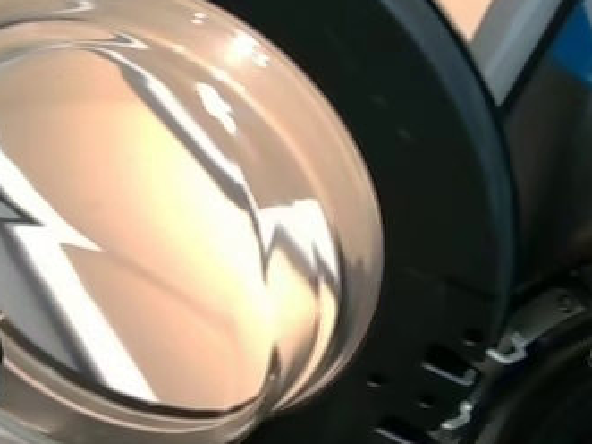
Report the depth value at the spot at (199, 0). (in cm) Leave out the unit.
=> 31.5
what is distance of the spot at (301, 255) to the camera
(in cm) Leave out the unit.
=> 35.8
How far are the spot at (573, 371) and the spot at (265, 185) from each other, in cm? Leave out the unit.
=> 19.9
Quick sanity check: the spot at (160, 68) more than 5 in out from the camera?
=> yes
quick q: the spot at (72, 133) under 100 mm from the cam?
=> no
